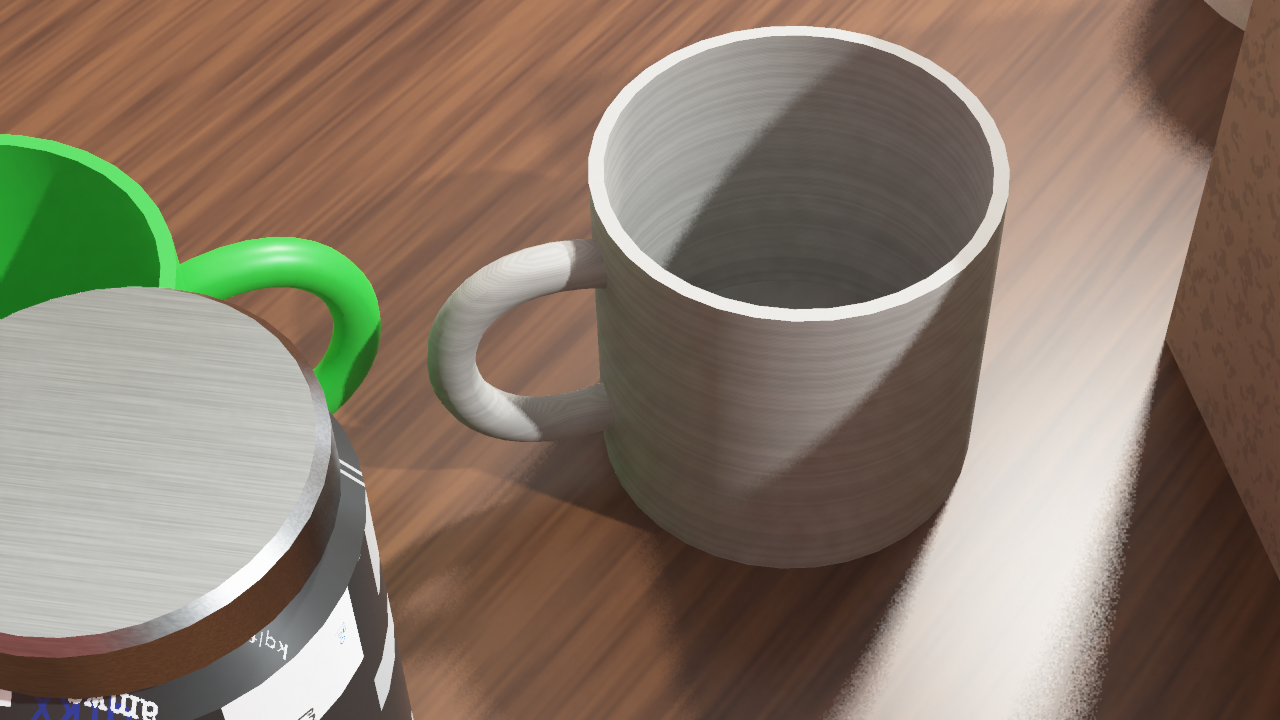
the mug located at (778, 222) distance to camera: 0.47 metres.
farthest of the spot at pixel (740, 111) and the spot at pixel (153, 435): The spot at pixel (740, 111).
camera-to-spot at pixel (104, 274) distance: 0.43 metres.
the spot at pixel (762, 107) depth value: 0.44 metres.
